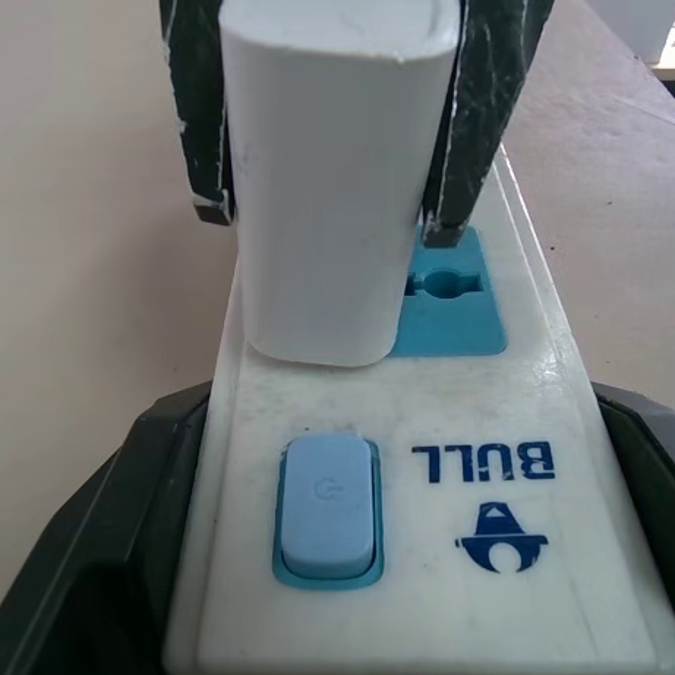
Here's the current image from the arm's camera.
Q1. open gripper how much for the blue switch at <331, 505>, in millimeters? Roughly is fine. Leave out the unit.
A1. 12

Q2. how long is the blue switch at <331, 505>
(in millimeters) Roughly is fine. Leave out the unit.
A2. 19

Q3. Work out how far the blue switch at <331, 505> is from the camera's viewpoint. (in millimeters) Roughly is fine. Leave out the unit.
A3. 73

